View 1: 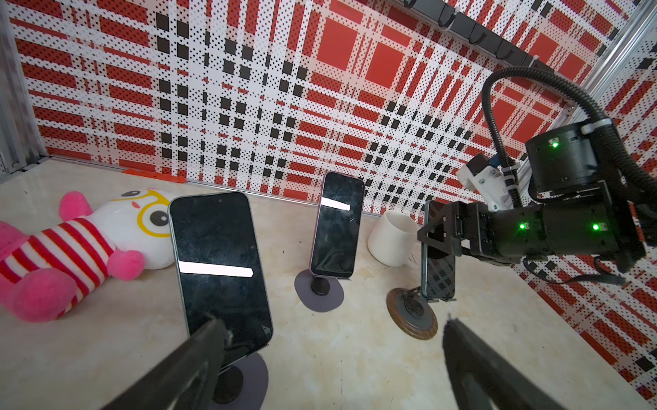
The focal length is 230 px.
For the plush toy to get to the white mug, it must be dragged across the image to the right.
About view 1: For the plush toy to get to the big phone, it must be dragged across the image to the right.
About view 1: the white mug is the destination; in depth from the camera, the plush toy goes farther
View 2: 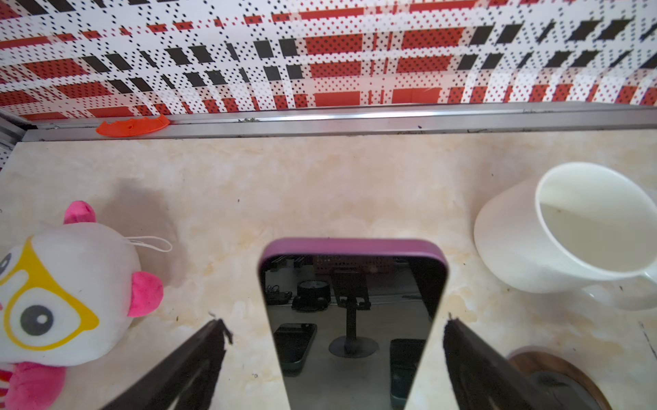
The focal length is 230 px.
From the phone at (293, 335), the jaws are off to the right as seen in the photo.
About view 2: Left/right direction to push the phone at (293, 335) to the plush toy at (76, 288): left.
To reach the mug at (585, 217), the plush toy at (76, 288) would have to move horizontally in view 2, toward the right.
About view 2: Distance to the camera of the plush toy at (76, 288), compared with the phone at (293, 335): farther.
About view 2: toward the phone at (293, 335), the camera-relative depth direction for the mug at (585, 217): closer
